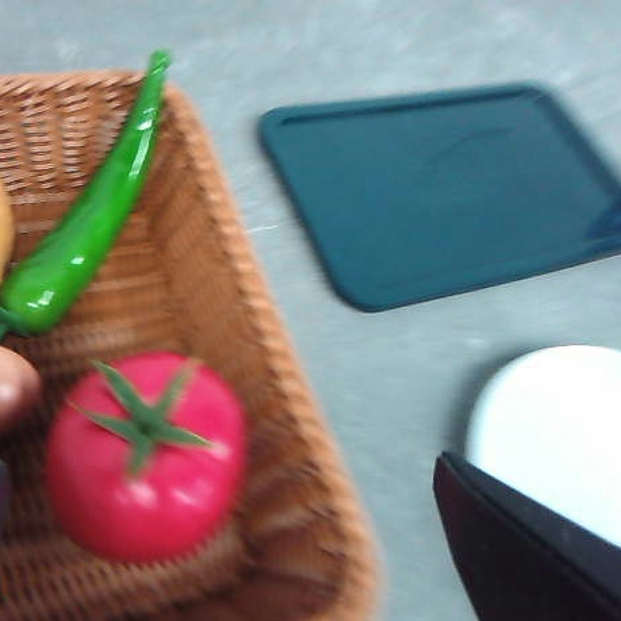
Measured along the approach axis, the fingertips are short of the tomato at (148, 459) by 3.3 in.
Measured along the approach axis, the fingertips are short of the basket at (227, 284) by 7.0 in.
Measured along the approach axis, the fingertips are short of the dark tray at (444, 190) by 13.0 in.
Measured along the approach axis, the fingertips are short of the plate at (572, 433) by 7.9 in.
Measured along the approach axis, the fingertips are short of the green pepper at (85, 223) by 8.0 in.
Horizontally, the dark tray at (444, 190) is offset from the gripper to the right.
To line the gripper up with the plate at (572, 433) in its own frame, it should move 7.7 in right and 4.3 in down.
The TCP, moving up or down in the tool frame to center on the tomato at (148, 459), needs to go 2.0 in down.
